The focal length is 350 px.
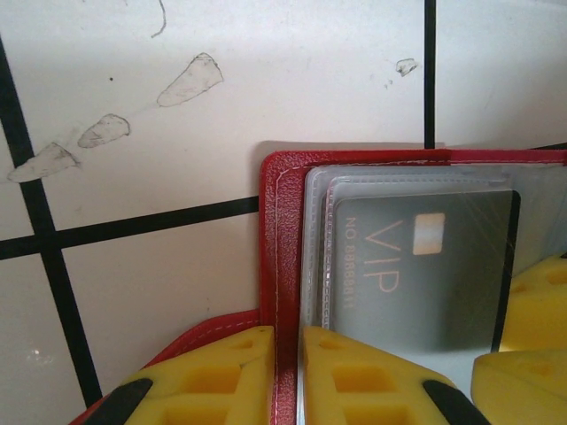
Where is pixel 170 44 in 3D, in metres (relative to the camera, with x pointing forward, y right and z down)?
(0.073, -0.023, -0.036)

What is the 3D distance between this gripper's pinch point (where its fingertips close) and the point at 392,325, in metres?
0.03

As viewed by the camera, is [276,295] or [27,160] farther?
[276,295]

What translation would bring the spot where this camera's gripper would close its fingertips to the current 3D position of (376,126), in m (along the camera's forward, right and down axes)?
(0.001, 0.024, -0.058)

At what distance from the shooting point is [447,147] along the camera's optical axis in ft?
0.34

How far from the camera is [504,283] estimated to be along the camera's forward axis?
10.3 centimetres

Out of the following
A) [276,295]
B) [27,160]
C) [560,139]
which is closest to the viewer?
[27,160]

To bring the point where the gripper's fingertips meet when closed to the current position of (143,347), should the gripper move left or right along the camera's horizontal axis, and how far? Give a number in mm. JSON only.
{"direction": "left", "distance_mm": 35}

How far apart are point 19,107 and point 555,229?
0.15 m

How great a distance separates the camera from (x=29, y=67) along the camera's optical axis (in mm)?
65

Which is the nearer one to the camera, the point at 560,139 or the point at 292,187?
the point at 292,187

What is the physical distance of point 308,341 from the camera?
0.08 metres

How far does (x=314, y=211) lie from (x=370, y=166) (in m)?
0.02

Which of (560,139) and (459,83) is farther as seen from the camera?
(560,139)

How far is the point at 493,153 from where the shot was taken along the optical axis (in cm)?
10.4

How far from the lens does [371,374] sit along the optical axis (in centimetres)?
7.0

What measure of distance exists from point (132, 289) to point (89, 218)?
1.9 centimetres

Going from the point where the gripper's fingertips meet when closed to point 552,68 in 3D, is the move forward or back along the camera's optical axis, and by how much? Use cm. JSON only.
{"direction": "forward", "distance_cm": 1.9}

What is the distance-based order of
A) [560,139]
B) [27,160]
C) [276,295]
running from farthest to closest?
1. [560,139]
2. [276,295]
3. [27,160]

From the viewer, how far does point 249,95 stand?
0.265 feet

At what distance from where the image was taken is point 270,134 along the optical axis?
0.277 ft

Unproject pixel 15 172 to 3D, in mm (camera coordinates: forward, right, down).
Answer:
(68, -52, -8)

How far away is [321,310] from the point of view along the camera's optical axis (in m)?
0.09

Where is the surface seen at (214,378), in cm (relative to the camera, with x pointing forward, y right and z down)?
(7.1, -1.4, 3.4)

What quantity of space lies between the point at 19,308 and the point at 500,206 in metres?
0.12

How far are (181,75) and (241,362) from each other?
61mm

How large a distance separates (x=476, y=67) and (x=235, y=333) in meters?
0.10
